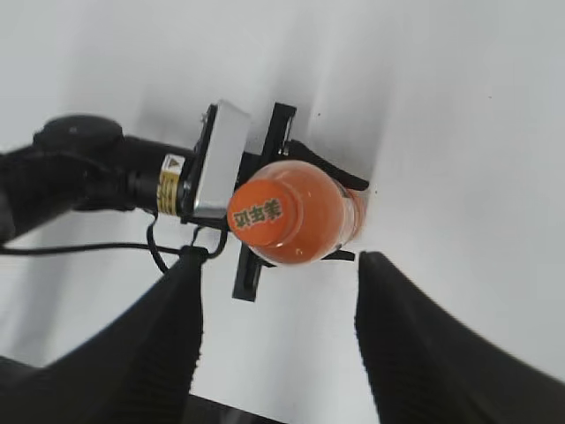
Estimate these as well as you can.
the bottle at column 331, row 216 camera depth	22 cm
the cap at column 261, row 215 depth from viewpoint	19 cm
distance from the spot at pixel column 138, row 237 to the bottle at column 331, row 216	32 cm
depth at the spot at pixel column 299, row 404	42 cm
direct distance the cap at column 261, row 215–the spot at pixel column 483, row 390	13 cm
